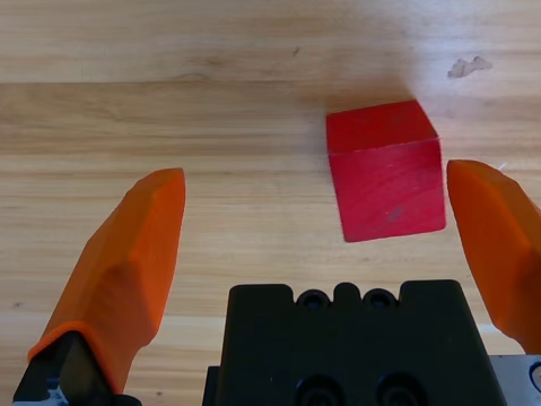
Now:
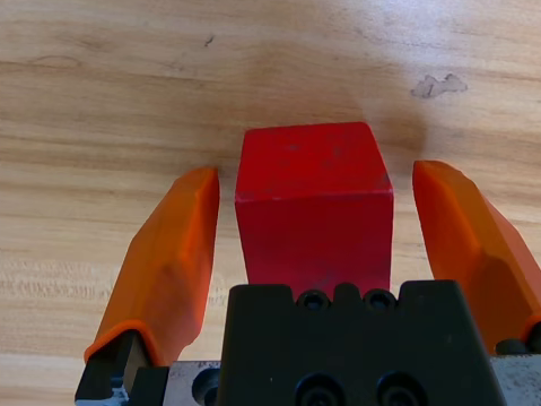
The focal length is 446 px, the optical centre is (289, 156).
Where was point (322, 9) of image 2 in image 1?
[375, 20]
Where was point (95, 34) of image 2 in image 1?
[216, 55]
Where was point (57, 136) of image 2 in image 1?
[189, 132]
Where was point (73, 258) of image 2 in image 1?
[199, 229]
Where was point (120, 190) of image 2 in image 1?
[233, 171]
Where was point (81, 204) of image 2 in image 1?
[205, 184]
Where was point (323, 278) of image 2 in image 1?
[394, 209]
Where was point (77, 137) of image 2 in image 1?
[203, 132]
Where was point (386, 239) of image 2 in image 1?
[438, 174]
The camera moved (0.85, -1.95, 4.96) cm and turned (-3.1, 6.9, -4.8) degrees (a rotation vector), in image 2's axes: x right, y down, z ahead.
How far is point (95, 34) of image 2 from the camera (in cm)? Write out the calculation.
In image 1: (216, 55)
Lens distortion: small
Without the rotation = (216, 55) rotated by (3.1, -6.9, 4.8) degrees = (168, 18)
Disparity in x = 168 - 95 = 73 px
Pixels from centre = 168 - 289 = -121 px
Depth = (focal length × move right - pixels from centre × move ahead) / disparity = (446 × 0.85 - (-121) × 4.96) / 73 = (379.1 - (-600.16)) / 73 = 979.26 / 73 = 13.4 cm
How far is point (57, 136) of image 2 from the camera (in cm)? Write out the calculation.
In image 1: (189, 132)
Lens distortion: small
Without the rotation = (189, 132) rotated by (3.1, -6.9, 4.8) degrees = (134, 95)
Disparity in x = 134 - 57 = 77 px
Pixels from centre = 134 - 289 = -155 px
Depth = (focal length × move right - pixels from centre × move ahead) / disparity = (446 × 0.85 - (-155) × 4.96) / 77 = (379.1 - (-768.8)) / 77 = 1147.9 / 77 = 14.9 cm
